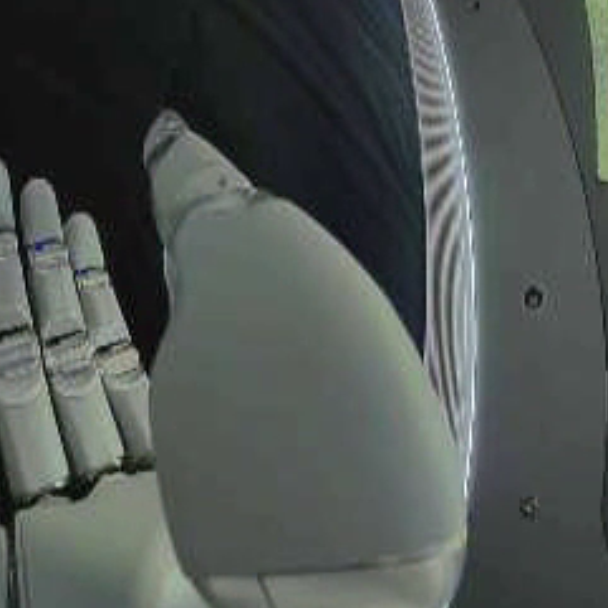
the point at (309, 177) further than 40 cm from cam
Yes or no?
Yes
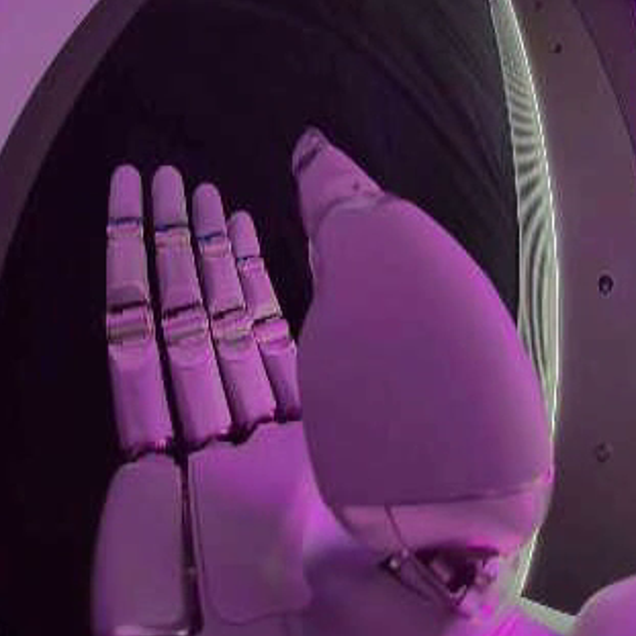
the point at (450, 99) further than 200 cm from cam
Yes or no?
No
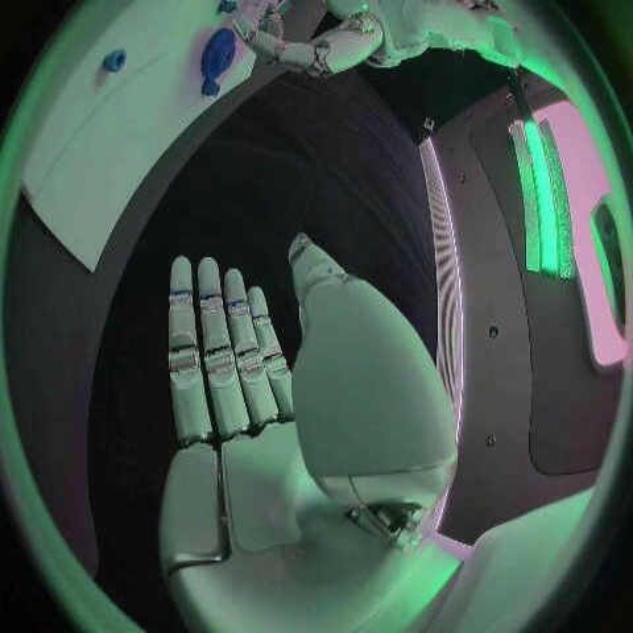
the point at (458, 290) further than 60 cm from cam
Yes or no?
Yes
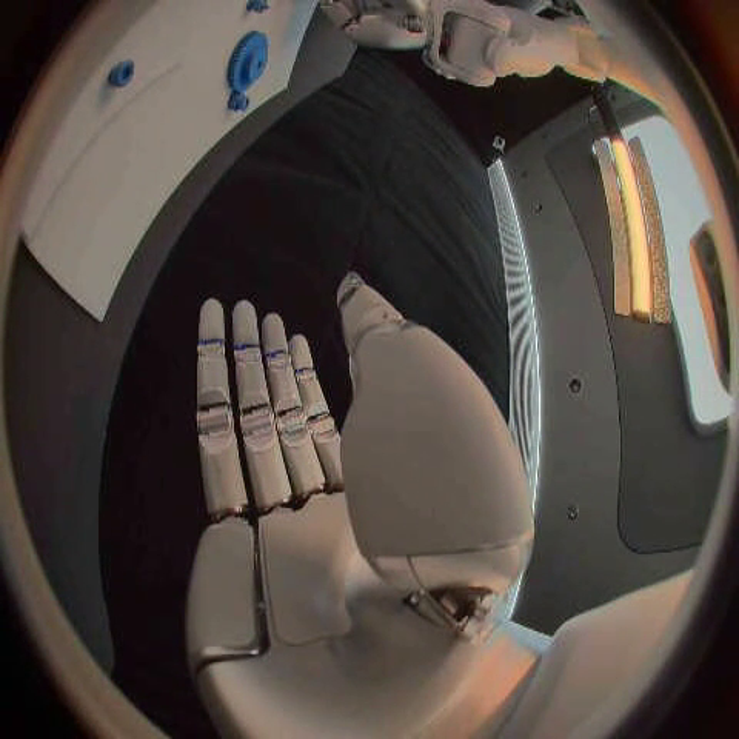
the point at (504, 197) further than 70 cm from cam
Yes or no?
Yes
